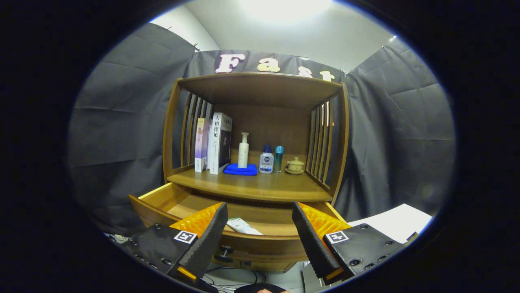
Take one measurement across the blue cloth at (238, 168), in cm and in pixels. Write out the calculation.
Real span ≈ 13.1 cm
Edges: (225, 168), (257, 170)
Span in pixels = √((257 - 225)² + (170 - 168)²) = 32 px
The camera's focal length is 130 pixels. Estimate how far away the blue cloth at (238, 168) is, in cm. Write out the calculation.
Depth = focal length × real span / span in pixels = 130 × 13.1 / 32 = 53.2 cm
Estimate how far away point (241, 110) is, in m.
0.675
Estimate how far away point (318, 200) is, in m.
0.331
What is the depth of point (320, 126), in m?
0.519
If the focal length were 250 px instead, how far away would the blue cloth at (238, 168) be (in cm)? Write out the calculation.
Depth = focal length × real span / span in pixels = 250 × 13.1 / 32 = 102.3 cm
